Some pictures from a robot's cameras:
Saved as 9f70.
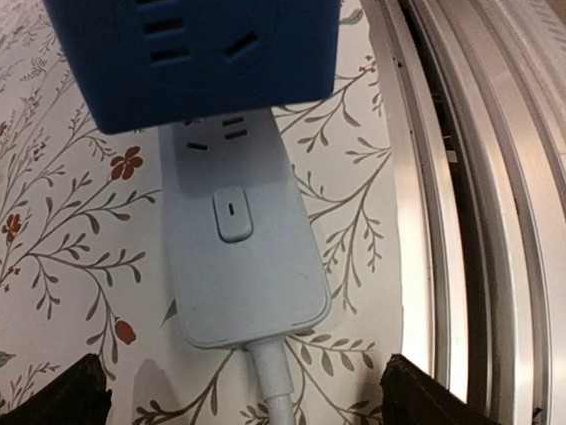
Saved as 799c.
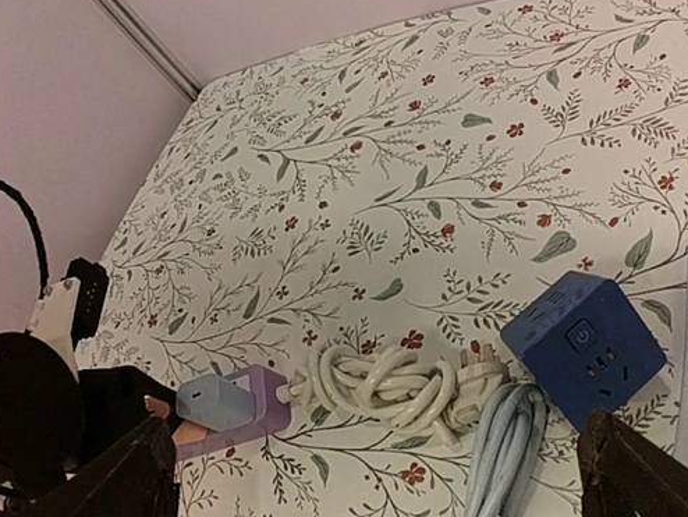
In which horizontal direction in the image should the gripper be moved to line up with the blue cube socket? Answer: right
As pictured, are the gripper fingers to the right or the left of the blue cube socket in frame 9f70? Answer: right
